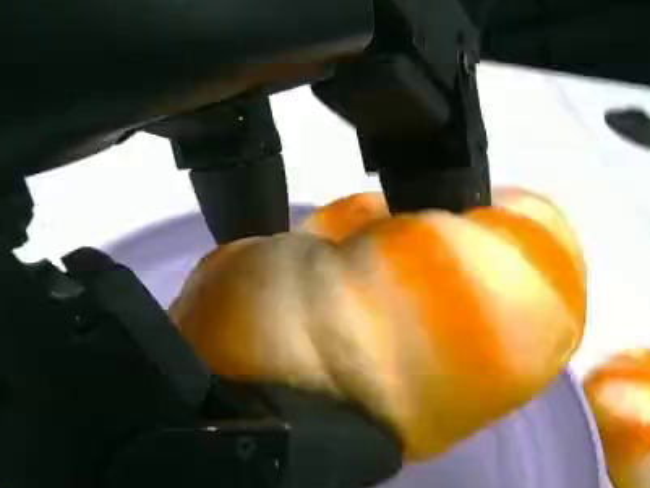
Please report the distance between the lens and the point at <68, 231>. [mm] A rough figure will do.

292 mm.

Along the viewing direction, how far away is the point at <637, 117>? [mm] A rough figure will do.

502 mm.

Who is nearer to the camera, the point at <182, 278> or the point at <51, 193>?

The point at <182, 278>.

Tell me the distance between the point at <112, 226> and the point at <624, 156>. [mm] A rough figure will do.

352 mm.

Which sits closer to the camera, the point at <637, 342> or the point at <624, 156>, in this frame?

The point at <637, 342>.

